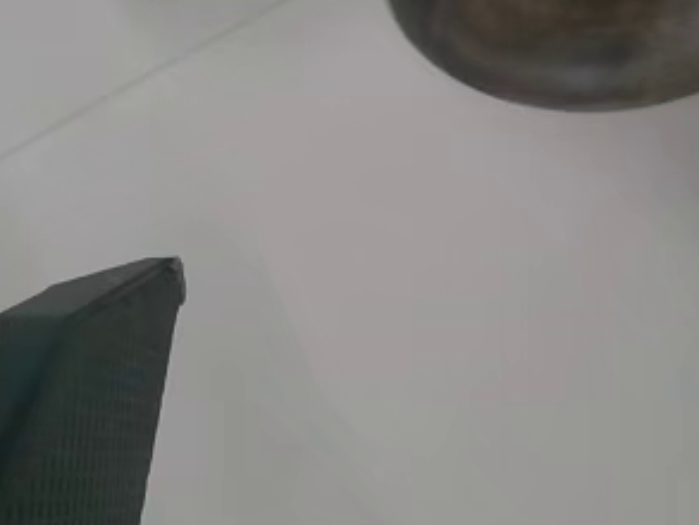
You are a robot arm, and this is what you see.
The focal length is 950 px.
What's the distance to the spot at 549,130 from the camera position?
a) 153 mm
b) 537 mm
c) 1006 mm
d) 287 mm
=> d
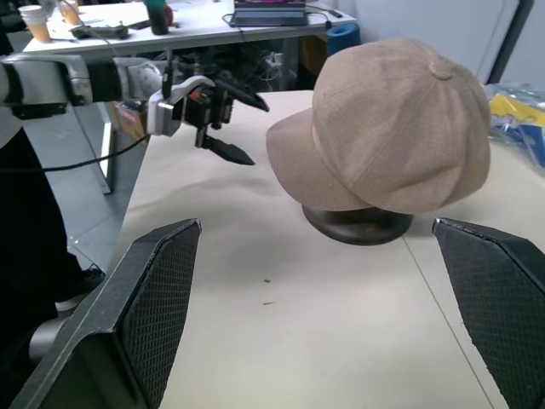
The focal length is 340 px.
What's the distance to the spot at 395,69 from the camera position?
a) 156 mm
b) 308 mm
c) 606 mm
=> b
